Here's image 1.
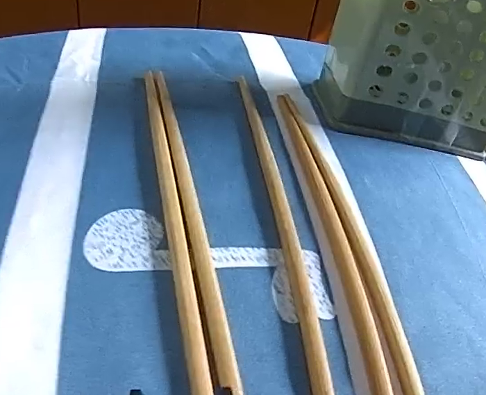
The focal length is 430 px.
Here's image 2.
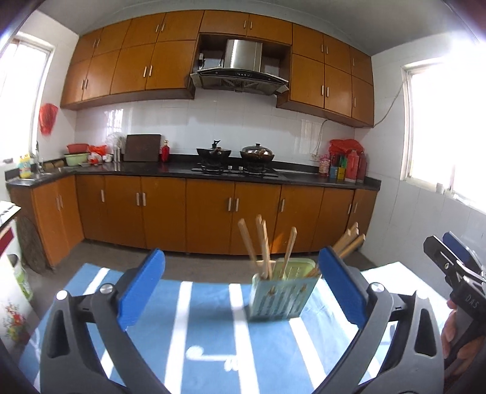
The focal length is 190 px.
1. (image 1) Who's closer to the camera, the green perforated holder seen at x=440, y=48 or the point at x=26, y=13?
the green perforated holder seen at x=440, y=48
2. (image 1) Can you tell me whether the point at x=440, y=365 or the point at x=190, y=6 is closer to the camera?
the point at x=440, y=365
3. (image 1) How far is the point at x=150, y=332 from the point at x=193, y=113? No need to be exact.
approx. 0.14 m
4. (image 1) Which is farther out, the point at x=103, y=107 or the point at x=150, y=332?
the point at x=103, y=107
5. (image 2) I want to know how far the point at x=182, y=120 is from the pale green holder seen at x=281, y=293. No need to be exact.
approx. 1.88 m
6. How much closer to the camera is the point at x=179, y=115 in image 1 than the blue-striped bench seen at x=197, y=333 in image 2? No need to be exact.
0.07 m
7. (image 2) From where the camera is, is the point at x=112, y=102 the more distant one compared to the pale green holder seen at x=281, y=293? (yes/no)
yes
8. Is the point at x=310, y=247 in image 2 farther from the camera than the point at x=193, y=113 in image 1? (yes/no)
yes
